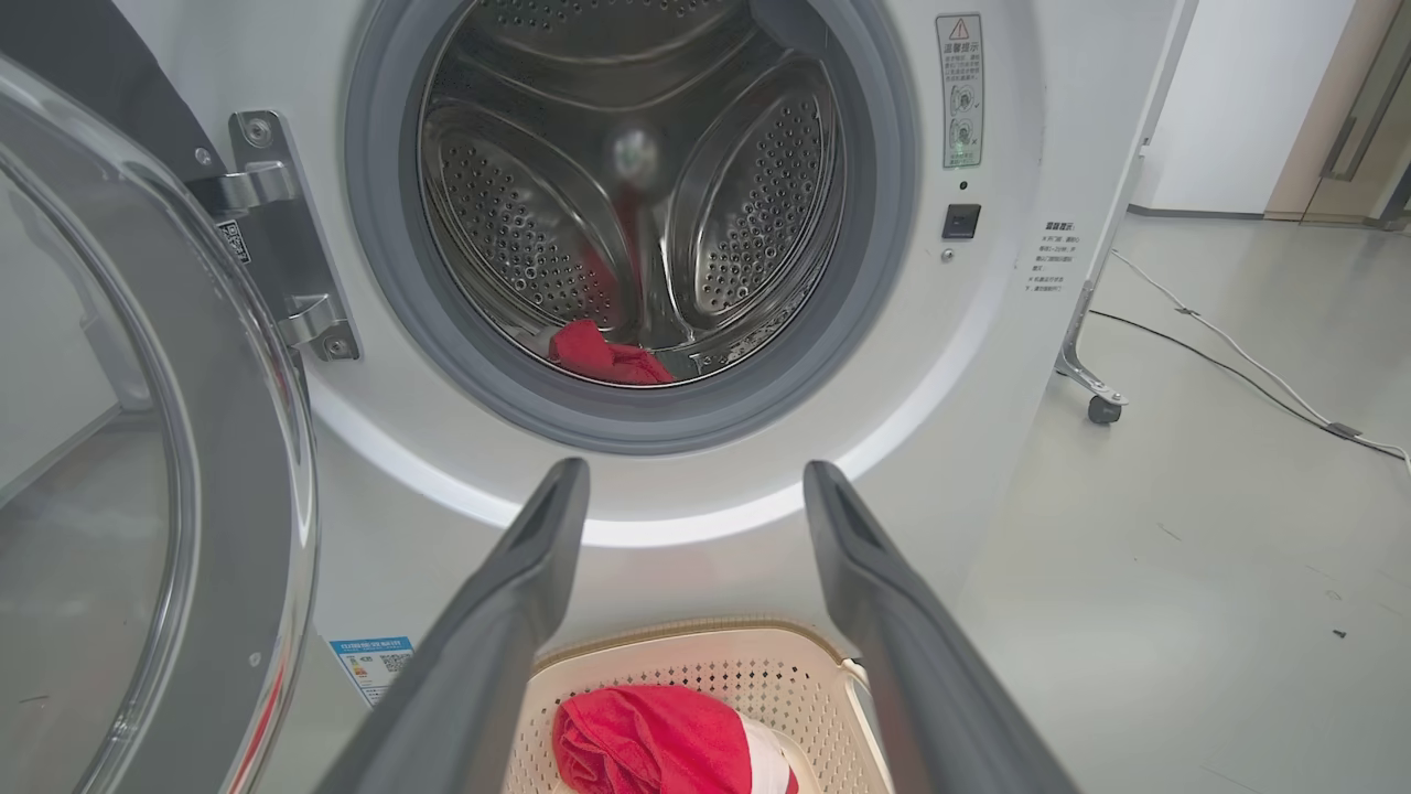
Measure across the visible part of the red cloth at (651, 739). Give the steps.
True size: about 15.2 cm
Edges: (553, 739), (746, 739)
Apparent size = 746 - 553 = 193 px
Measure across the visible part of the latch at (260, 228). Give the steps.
True size: about 10.4 cm
Edges: (231, 139), (299, 343)
Apparent size = sqrt((299 - 231)^2 + (343 - 139)^2) = 215 px
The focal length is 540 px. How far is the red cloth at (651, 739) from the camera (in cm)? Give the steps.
Distance = focal length * true size / apparent size = 540 * 15.2 / 193 = 42.5 cm
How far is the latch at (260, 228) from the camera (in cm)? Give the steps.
Distance = focal length * true size / apparent size = 540 * 10.4 / 215 = 26.1 cm
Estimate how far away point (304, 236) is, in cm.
28.1
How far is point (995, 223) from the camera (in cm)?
32.8
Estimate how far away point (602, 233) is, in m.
0.66
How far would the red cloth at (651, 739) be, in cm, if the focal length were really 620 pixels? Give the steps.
Distance = focal length * true size / apparent size = 620 * 15.2 / 193 = 48.8 cm
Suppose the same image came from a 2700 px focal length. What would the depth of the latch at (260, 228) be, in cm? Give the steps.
Distance = focal length * true size / apparent size = 2700 * 10.4 / 215 = 130.6 cm
